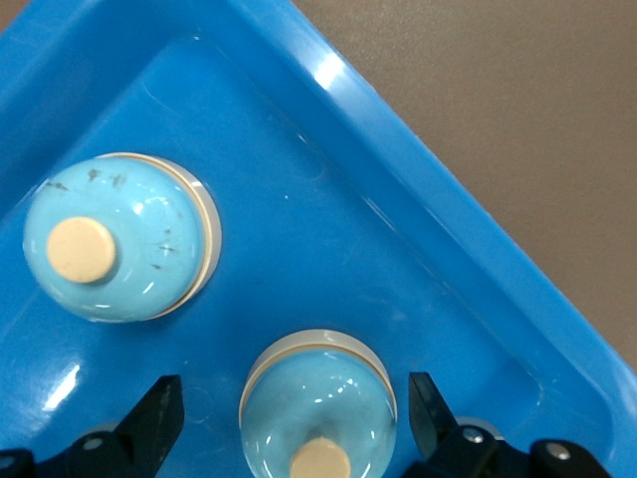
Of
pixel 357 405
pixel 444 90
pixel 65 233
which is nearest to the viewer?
pixel 65 233

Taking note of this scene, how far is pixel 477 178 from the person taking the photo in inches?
6.28

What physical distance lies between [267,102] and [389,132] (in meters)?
0.054

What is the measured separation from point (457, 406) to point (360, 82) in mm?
140

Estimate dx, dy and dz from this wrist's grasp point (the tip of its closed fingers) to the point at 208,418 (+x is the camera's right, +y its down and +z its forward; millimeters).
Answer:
(-38, 18, 4)

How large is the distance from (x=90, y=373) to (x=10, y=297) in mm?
46

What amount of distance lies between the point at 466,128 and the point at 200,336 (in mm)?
141

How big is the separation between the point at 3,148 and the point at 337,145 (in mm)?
117

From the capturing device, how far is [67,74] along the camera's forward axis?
128 mm

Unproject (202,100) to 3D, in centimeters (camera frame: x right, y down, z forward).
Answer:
(-4.6, -5.5, 15.1)

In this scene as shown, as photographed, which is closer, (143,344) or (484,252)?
(484,252)

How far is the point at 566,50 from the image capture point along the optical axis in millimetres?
155

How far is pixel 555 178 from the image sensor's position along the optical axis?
0.160 metres

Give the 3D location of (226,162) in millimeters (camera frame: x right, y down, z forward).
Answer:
(-38, -31, 154)

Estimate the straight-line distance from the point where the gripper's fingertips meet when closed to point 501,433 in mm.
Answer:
92

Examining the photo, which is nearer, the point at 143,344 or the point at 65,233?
the point at 65,233

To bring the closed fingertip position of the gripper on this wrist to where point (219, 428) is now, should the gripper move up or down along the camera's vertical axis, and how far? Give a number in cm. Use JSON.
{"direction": "down", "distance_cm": 2.3}

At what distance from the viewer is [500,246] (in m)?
0.130

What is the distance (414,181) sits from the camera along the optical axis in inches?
5.01

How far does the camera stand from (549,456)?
0.306 feet

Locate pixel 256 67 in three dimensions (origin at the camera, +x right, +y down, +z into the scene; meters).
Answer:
(-0.023, -0.063, 0.140)

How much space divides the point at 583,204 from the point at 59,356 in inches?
9.16

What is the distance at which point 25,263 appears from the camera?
158 mm

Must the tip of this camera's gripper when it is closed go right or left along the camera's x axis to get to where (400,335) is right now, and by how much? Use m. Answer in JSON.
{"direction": "right", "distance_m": 0.045}

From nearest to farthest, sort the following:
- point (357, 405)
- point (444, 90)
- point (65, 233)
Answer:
point (65, 233) → point (357, 405) → point (444, 90)

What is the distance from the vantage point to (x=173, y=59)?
14.8 centimetres

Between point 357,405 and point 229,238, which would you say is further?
point 229,238
